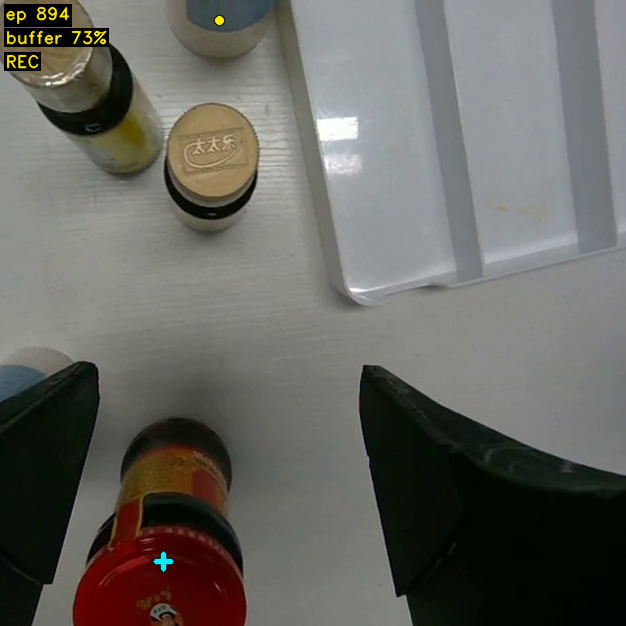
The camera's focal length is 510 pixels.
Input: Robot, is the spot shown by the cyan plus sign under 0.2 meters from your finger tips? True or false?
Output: true
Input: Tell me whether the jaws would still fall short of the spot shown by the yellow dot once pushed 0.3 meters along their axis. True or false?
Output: false
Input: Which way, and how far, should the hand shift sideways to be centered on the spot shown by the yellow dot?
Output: 0.007 meters left
